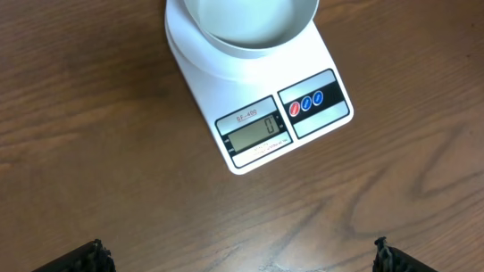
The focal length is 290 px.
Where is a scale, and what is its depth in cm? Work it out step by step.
Location: (273, 101)
Endpoints: (193, 93), (318, 32)
Span in the image = sqrt((318 - 193)^2 + (93 - 32)^2) = 139 px
Actual span: about 15.1 cm
Distance = focal length * actual span / span in the image = 290 * 15.1 / 139 = 31.5 cm
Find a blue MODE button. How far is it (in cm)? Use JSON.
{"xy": [319, 97], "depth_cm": 31.2}
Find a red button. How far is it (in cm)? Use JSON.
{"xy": [295, 106], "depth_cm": 30.8}
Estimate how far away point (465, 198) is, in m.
0.34
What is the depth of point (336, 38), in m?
0.34
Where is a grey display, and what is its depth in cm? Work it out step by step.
Location: (262, 129)
Endpoints: (232, 143), (276, 123)
Span in the image = sqrt((276 - 232)^2 + (143 - 123)^2) = 48 px
Actual span: about 5.1 cm
Distance = focal length * actual span / span in the image = 290 * 5.1 / 48 = 30.8 cm
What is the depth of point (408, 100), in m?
0.34
